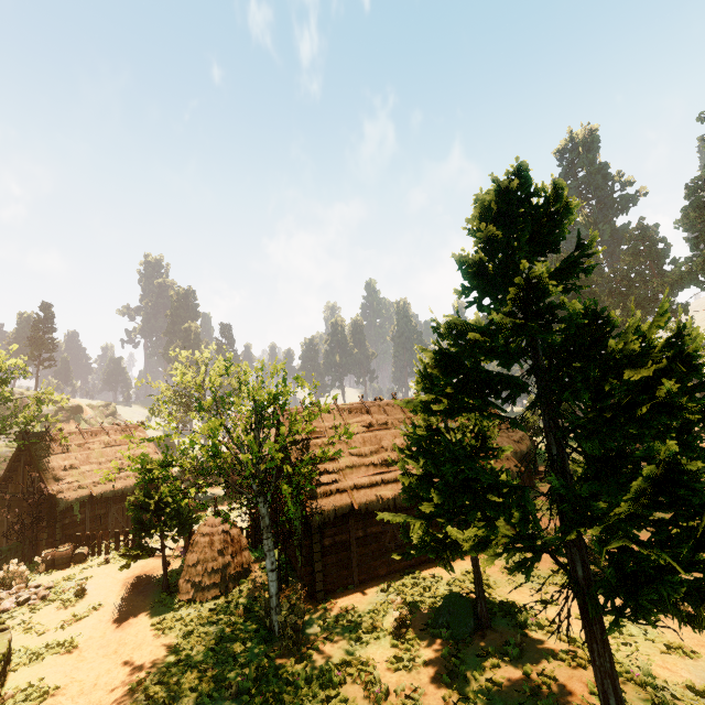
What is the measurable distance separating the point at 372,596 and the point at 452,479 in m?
11.3

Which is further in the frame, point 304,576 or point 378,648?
point 304,576

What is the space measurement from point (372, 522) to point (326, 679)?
21.1 ft

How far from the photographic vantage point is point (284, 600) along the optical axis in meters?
14.9

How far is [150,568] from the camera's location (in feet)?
63.2

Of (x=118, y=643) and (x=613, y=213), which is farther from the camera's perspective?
(x=613, y=213)

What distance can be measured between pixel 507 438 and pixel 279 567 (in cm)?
1776

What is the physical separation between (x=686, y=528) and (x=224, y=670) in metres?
13.3

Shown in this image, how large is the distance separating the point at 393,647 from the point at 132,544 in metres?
18.4

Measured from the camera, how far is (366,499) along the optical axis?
15.8m

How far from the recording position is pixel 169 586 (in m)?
16.7

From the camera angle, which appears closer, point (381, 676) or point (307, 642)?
point (381, 676)

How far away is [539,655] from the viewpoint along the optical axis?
964 cm

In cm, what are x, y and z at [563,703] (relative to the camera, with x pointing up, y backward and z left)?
(-802, -806, -482)

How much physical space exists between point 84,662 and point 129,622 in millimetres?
2000

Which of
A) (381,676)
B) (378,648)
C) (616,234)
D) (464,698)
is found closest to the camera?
(464,698)

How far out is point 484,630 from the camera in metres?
11.2

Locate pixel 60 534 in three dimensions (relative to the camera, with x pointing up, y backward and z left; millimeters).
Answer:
(-11459, -22156, 18383)

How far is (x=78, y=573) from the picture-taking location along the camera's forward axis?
19.2 meters

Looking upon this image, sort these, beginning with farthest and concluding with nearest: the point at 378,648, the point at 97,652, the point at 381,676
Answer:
the point at 97,652, the point at 378,648, the point at 381,676

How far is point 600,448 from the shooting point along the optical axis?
629 cm

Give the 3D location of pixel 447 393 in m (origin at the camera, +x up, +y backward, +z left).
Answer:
(-0.79, -6.72, -1.82)

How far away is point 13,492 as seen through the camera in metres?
25.0
